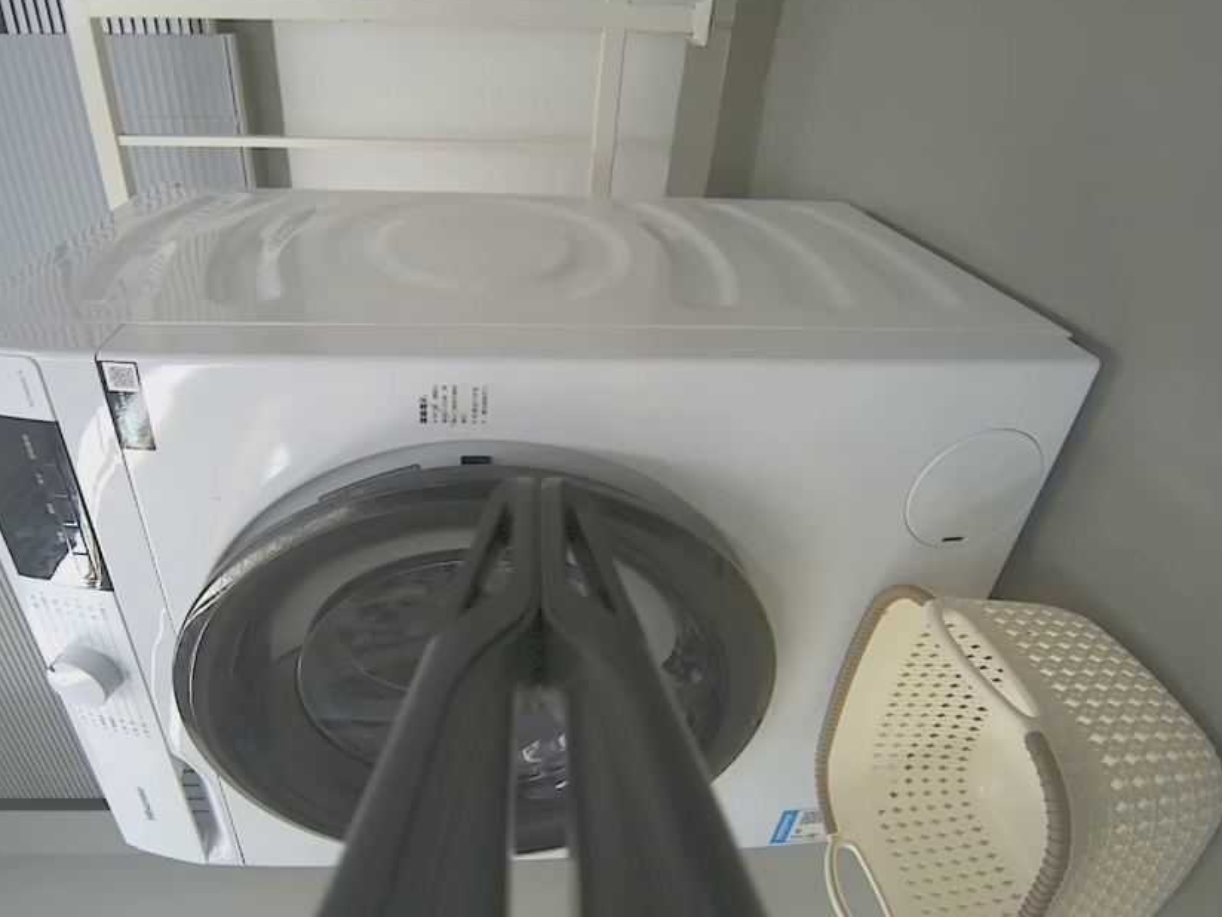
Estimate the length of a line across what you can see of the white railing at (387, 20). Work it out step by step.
Physical span ~ 94.9 cm
Edges: (66, 27), (711, 13)
Span in the image = sqrt((711 - 66)**2 + (27 - 13)**2) = 645 px
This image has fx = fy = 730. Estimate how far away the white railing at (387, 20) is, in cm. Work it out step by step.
Depth = focal length * physical span / span in the image = 730 * 94.9 / 645 = 107.4 cm
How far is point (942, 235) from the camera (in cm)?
69.2
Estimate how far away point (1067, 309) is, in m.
0.541
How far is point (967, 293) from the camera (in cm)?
56.5
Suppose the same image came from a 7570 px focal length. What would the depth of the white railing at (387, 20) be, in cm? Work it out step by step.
Depth = focal length * physical span / span in the image = 7570 * 94.9 / 645 = 1113.8 cm
